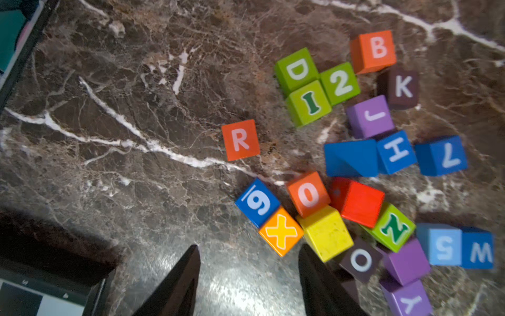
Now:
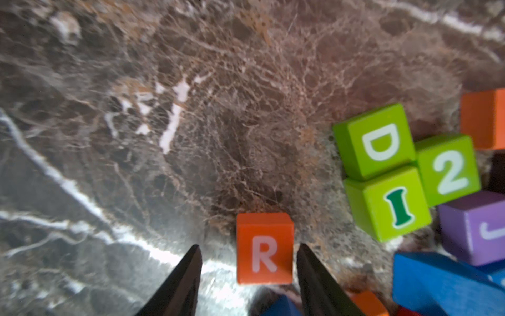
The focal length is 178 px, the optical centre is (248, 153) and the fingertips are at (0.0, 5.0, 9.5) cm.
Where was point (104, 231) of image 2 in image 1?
[142, 144]
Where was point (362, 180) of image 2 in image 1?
[290, 92]
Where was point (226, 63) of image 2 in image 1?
[208, 39]
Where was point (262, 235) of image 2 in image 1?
[237, 128]
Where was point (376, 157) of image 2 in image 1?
[296, 78]
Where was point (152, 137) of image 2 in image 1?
[168, 85]
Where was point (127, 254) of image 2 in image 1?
[156, 158]
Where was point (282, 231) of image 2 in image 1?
[248, 125]
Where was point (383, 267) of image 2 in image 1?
[317, 154]
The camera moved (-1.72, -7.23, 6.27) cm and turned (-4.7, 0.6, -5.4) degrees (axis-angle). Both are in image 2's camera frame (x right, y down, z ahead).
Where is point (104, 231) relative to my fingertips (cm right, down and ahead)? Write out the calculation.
Match in image 1: (142, 144)
Lens distortion: small
With the camera's turn undone = (142, 144) rotated by (4.7, -0.6, 5.4) degrees = (140, 119)
Parallax in y = 119 - 231 = -112 px
Pixels from centre = 119 - 153 = -34 px
Depth = (focal length * move down - pixels from centre * move ahead) / parallax = (178 * (-7.23) - (-34) * 6.27) / (-112) = (-1286.94 - (-213.18)) / (-112) = -1073.76 / (-112) = 9.6 cm
Right of the camera ~ -7.8 cm
Down from the camera ~ 4.0 cm
From the fingertips = (right, down, depth) - fingertips = (-7.8, 4.0, 9.6) - (0.0, 5.0, 9.5) = (-7.8, -1.0, 0.1) cm
Between the fingers? no
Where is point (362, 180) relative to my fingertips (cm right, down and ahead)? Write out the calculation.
Match in image 1: (290, 92)
Lens distortion: small, but non-square pixels can throw off triangulation
Depth ~ 9.1 cm
Right of the camera = (x - centre x) * depth / focal length = (362 - 248) * 9.1 / 178 = 5.8 cm
Down from the camera = (y - centre y) * depth / focal length = (180 - 153) * 9.1 / 178 = 1.4 cm
From the fingertips = (right, down, depth) - fingertips = (5.8, 1.4, 9.1) - (0.0, 5.0, 9.5) = (5.8, -3.6, -0.4) cm
Between the fingers? no
